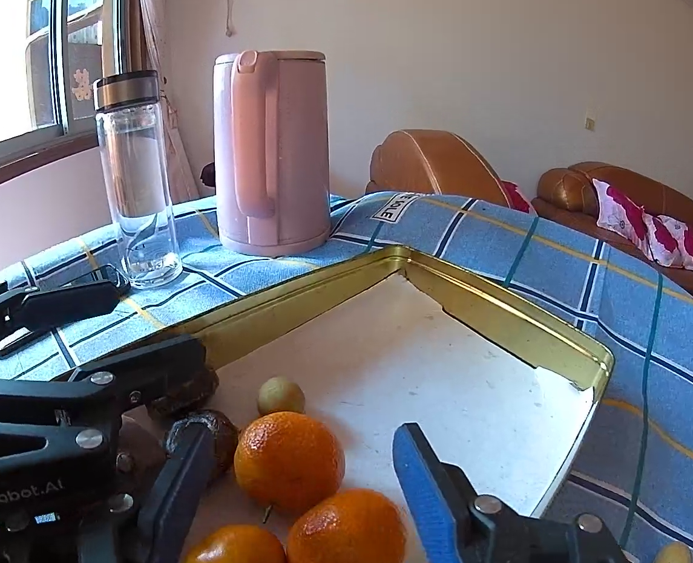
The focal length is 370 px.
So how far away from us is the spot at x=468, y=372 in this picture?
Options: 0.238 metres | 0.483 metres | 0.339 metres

0.238 metres

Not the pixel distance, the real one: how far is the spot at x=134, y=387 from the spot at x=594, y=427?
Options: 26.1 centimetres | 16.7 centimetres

26.1 centimetres

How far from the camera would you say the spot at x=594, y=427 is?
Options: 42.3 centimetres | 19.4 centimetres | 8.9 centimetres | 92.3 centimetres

19.4 centimetres

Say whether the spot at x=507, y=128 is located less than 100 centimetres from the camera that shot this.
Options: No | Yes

No

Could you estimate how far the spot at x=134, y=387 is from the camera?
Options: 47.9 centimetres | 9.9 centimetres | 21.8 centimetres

9.9 centimetres

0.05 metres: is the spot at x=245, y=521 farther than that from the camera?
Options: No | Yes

Yes

